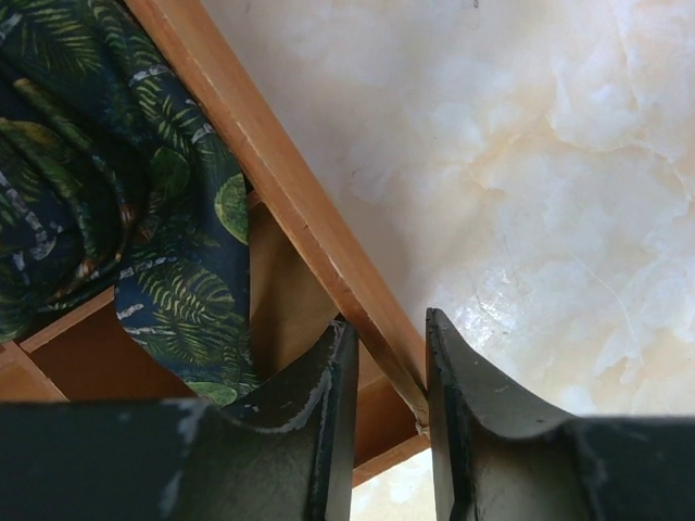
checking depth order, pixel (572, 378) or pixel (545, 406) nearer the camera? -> pixel (545, 406)
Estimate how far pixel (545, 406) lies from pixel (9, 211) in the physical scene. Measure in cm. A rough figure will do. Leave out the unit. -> 13
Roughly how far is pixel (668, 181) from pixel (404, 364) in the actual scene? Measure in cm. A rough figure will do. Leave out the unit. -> 12
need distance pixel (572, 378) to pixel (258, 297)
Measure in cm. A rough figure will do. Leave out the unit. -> 13
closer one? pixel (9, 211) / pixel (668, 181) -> pixel (9, 211)
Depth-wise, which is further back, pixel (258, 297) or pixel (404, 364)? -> pixel (258, 297)
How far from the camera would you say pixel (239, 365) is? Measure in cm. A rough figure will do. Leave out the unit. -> 14
